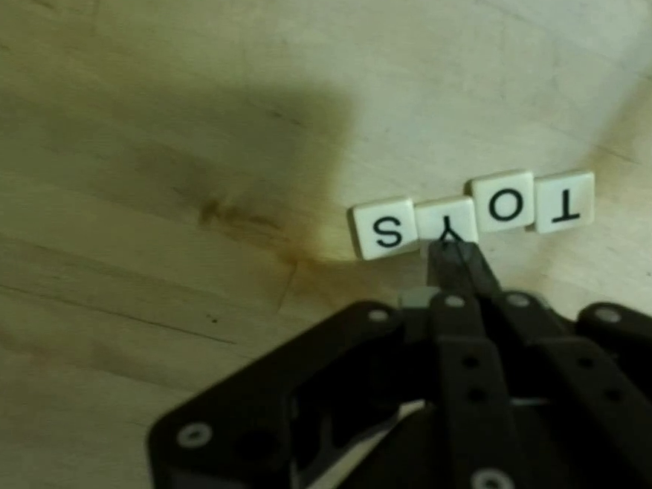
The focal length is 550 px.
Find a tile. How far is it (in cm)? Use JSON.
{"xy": [561, 190], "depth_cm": 16.9}
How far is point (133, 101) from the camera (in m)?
0.151
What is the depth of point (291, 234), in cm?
17.5
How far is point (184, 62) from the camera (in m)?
0.147
